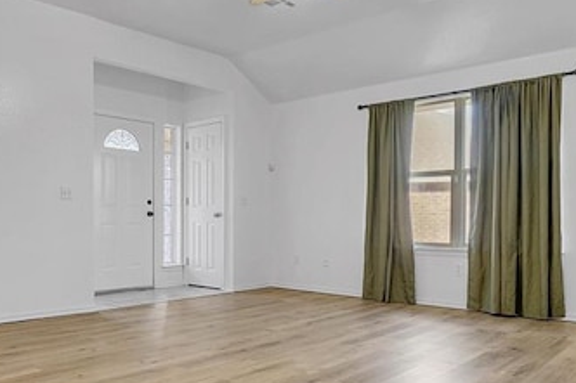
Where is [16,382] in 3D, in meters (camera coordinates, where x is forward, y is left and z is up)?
(2.62, 1.52, -1.07)

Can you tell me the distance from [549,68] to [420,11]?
1344mm

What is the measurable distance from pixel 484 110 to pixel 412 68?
0.90 metres

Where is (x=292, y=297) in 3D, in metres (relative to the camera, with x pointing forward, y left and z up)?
(6.16, -0.02, -1.28)

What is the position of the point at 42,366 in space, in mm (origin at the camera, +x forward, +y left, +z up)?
(2926, 1517, -1084)

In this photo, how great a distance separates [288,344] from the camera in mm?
3783

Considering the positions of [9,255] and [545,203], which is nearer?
[9,255]

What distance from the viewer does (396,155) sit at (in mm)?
6120

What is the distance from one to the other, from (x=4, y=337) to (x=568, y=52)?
5544 millimetres

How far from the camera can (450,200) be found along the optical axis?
19.6ft

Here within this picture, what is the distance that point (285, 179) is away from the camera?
23.4 ft

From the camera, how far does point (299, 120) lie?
7052 mm

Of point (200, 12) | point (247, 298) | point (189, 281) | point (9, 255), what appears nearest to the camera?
point (9, 255)

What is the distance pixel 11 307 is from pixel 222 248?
2.88 metres

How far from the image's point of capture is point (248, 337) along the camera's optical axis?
3.95 m

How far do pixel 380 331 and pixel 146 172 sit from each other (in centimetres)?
372

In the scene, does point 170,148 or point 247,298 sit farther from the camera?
point 170,148

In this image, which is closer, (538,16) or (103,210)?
(538,16)

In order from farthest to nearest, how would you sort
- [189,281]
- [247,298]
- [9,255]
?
[189,281]
[247,298]
[9,255]

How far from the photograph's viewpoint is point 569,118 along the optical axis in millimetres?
5240

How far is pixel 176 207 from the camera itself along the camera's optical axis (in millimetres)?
7002

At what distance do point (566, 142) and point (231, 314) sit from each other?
349 centimetres

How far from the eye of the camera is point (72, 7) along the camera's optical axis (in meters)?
4.67
